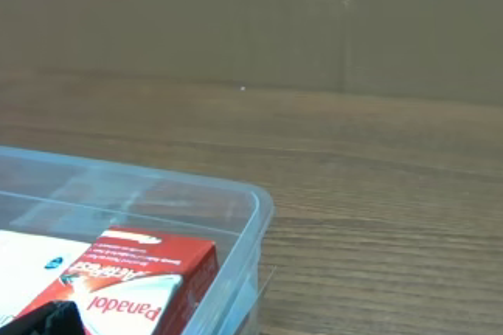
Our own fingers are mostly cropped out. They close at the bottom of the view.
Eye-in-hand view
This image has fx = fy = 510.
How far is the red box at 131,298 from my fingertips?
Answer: 178 mm
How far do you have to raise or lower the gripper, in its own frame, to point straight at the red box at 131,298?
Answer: down 98 mm
